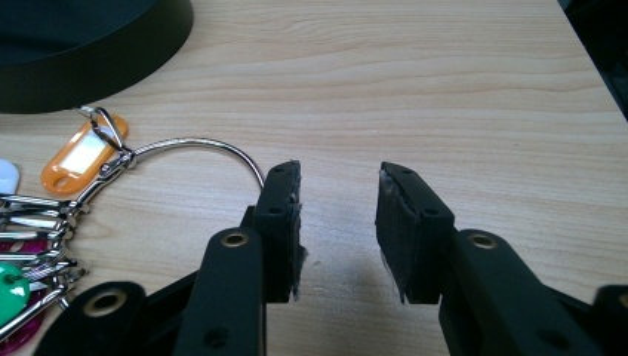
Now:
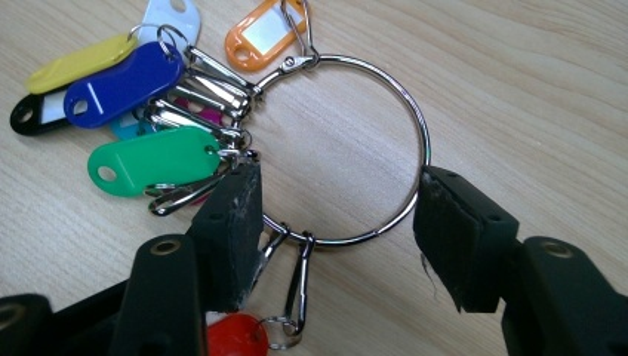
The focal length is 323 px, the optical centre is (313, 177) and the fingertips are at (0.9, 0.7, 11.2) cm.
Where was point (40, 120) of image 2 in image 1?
out of view
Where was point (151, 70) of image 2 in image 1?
out of view
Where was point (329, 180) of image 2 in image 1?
[171, 255]
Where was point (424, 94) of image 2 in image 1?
[249, 139]
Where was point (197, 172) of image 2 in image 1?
[4, 311]
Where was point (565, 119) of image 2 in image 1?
[388, 103]
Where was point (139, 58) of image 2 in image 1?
out of view
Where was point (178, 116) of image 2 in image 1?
out of view
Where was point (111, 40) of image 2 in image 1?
out of view
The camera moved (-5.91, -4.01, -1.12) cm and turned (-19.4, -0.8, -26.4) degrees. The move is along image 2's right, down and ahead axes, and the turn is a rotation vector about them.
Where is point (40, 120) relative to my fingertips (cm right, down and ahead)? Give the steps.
Match in image 1: out of view, so can't triangulate
Depth by eye ≈ 12.1 cm
Right of the camera = (x - centre x) × depth / focal length = (40 - 313) × 12.1 / 323 = -10.2 cm
Down from the camera = (y - centre y) × depth / focal length = (120 - 177) × 12.1 / 323 = -2.1 cm
From the fingertips = (right, down, depth) - fingertips = (-10.2, -2.1, 12.1) - (0.9, 0.7, 11.2) = (-11.1, -2.8, 0.9) cm
Between the fingers? no
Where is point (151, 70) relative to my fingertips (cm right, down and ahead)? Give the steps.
Match in image 1: out of view, so can't triangulate
Depth by eye ≈ 11.8 cm
Right of the camera = (x - centre x) × depth / focal length = (151 - 313) × 11.8 / 323 = -5.9 cm
Down from the camera = (y - centre y) × depth / focal length = (70 - 177) × 11.8 / 323 = -3.9 cm
From the fingertips = (right, down, depth) - fingertips = (-5.9, -3.9, 11.8) - (0.9, 0.7, 11.2) = (-6.8, -4.6, 0.6) cm
Between the fingers? no
